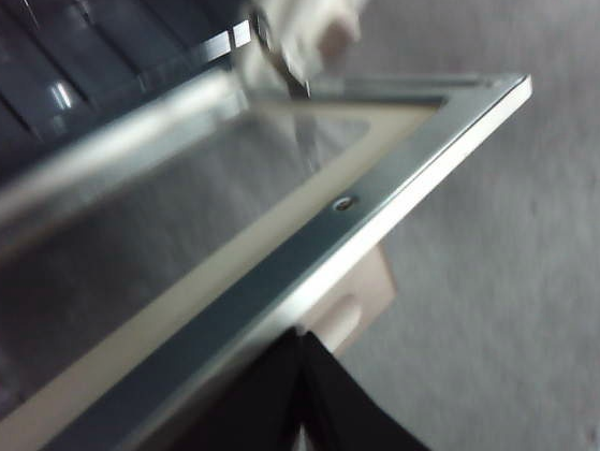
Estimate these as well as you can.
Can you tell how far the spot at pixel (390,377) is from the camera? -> 29.2 centimeters
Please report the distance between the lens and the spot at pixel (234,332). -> 10.6 centimeters
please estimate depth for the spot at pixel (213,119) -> 31.9 centimeters
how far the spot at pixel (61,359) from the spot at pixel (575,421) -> 31.3 centimeters
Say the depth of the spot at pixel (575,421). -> 31.8 centimeters
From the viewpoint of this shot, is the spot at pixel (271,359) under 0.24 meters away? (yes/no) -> yes
